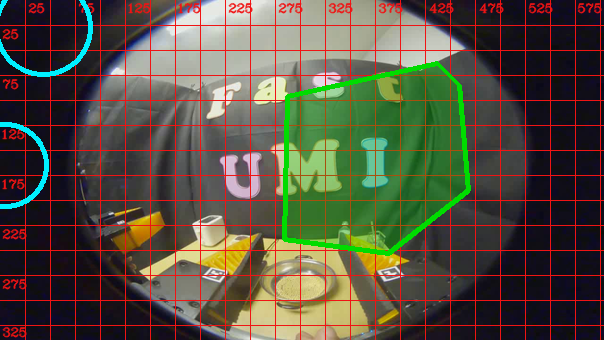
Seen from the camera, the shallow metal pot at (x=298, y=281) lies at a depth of 43.1 cm.
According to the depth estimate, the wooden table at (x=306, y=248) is 73.4 cm from the camera.
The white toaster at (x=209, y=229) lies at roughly 66.0 cm from the camera.
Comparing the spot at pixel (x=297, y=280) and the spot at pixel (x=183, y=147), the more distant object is the spot at pixel (x=183, y=147).
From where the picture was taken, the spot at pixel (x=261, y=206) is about 86.5 cm away.
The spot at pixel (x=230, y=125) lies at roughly 84.1 cm from the camera.
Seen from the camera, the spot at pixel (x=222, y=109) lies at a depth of 83.0 cm.
